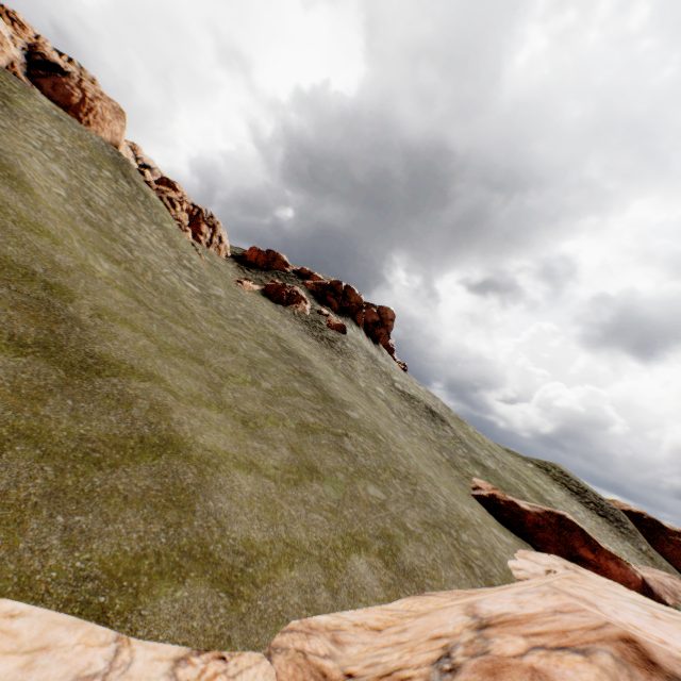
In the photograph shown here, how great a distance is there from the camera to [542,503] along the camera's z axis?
35.8 metres

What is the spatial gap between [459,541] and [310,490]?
8.17 m

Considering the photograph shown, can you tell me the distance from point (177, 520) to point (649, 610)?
9.60 m

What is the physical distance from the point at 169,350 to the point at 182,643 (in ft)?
34.6

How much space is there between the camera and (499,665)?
4637 millimetres

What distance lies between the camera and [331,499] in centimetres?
1259

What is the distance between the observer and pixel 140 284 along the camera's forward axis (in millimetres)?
17672

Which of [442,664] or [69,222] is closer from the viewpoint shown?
[442,664]

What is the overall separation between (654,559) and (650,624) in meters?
59.3

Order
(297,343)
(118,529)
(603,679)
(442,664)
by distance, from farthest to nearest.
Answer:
(297,343), (118,529), (442,664), (603,679)

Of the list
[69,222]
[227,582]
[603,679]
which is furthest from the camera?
[69,222]

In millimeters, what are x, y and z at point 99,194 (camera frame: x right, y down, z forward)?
(-16921, -10272, 23906)

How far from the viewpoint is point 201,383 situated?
1385 cm

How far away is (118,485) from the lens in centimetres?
747

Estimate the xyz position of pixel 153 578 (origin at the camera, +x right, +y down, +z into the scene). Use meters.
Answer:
(-3.46, 4.40, 6.30)

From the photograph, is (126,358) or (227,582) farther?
(126,358)

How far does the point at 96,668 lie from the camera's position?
4.56 metres

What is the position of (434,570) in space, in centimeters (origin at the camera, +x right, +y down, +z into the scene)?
(339, 830, 1227)

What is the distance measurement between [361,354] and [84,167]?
100 ft

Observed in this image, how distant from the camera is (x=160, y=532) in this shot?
7129mm

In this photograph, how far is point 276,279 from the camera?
50.6 metres

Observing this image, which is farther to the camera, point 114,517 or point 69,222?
point 69,222

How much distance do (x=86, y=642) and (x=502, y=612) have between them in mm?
6732
